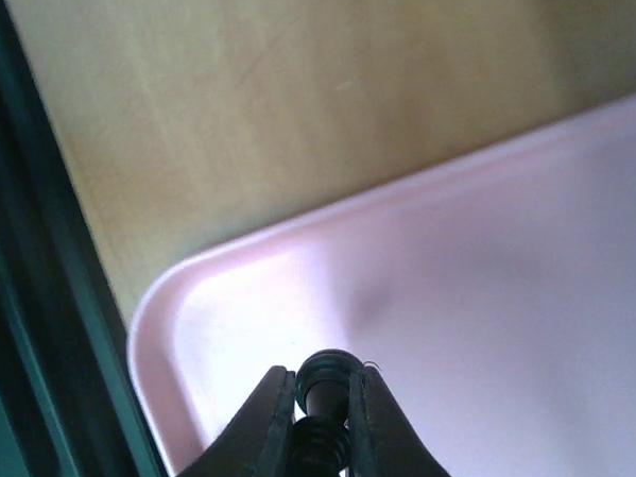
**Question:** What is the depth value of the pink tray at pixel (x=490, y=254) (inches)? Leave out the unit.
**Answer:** 4.7

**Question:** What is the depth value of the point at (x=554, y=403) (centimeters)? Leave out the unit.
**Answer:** 12.1

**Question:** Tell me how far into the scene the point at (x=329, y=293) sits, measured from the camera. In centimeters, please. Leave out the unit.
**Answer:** 12.9

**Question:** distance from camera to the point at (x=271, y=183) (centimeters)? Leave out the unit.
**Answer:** 13.1

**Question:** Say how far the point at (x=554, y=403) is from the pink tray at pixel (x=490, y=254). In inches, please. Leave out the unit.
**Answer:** 1.9

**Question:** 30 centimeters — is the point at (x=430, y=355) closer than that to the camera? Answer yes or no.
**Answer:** yes

